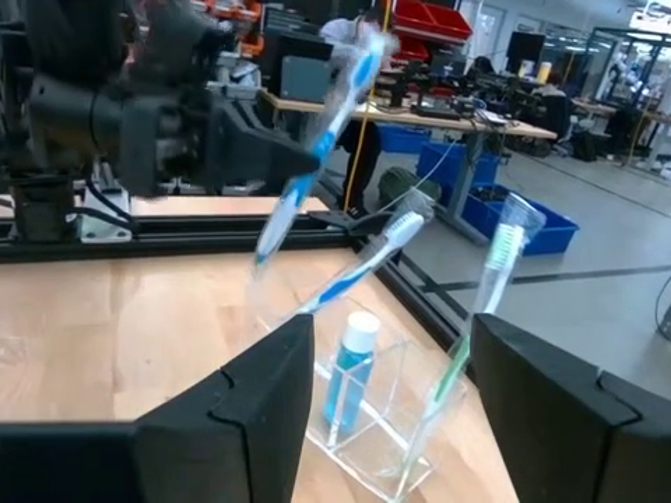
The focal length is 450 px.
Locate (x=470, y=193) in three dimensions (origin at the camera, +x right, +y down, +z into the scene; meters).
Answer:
(0.958, -0.411, 3.171)

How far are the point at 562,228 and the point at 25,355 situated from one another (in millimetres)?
3143

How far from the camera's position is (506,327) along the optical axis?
3.68 inches

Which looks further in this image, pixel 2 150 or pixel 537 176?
pixel 537 176

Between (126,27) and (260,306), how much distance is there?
0.903 feet

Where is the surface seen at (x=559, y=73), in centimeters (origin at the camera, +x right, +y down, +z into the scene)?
(256.5, -203.6, 505.3)

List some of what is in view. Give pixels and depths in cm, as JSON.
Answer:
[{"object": "toothpaste tube", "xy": [350, 366], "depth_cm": 31.6}]

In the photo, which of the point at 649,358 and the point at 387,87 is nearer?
the point at 649,358

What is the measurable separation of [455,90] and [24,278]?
2927mm

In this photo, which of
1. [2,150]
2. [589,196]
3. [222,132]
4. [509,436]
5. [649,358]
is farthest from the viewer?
[589,196]

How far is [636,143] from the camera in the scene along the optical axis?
5.304 metres

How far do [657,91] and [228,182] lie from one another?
626.8 cm

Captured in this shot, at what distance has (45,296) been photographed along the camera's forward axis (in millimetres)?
432

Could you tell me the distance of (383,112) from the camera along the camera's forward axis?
2.287 m

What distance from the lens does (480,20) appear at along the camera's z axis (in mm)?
4977

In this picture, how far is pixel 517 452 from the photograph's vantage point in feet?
0.266

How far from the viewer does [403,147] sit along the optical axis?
3808mm

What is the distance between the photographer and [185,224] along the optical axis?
1.888 ft
